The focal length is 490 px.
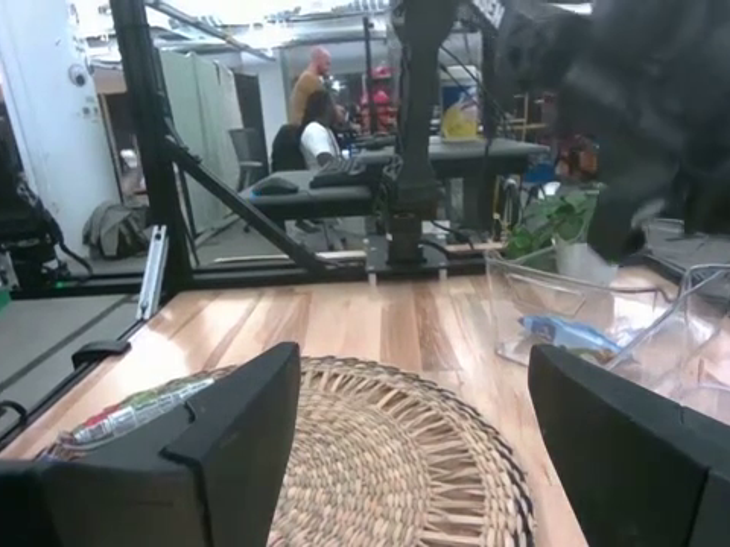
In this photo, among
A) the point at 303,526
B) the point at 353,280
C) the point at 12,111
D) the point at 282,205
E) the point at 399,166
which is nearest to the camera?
the point at 303,526

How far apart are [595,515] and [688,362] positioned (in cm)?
46.5

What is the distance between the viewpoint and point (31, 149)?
3.499m

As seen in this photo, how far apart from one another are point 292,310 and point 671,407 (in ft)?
2.024

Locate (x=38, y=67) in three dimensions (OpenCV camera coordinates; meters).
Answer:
(-2.350, -1.484, 3.576)

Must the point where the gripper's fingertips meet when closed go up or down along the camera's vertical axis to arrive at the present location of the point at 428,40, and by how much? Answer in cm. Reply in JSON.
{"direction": "up", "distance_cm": 30.0}

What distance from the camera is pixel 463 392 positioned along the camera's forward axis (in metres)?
0.449

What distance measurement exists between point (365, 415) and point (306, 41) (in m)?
4.863

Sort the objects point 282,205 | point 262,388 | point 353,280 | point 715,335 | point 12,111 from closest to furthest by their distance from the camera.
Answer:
point 262,388
point 715,335
point 353,280
point 282,205
point 12,111

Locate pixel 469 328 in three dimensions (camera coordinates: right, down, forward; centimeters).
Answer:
(12.2, 6.5, 57.7)

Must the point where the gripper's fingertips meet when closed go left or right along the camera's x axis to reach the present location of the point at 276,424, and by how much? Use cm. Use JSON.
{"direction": "left", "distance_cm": 2.7}

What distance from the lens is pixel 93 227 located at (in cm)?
359.3

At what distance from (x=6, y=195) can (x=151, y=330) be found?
330 mm

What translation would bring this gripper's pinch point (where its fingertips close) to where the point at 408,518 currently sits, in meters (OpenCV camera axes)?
(0.015, 0.136, 0.201)

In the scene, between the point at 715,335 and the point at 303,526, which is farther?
the point at 715,335

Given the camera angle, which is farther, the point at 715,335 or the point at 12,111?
the point at 12,111

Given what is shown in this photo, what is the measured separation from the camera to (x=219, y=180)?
2.408 feet

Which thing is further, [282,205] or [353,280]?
[282,205]

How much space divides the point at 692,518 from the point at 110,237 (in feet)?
13.015

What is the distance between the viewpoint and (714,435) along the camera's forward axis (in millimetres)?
66

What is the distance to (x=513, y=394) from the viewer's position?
0.441m

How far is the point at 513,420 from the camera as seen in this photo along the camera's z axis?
406 mm

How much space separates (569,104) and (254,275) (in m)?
0.537

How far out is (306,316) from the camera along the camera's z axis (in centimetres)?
64.7

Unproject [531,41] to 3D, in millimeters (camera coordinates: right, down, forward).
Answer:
(132, -183, 389)

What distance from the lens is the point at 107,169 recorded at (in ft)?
13.347

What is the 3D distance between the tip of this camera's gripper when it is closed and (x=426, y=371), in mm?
392
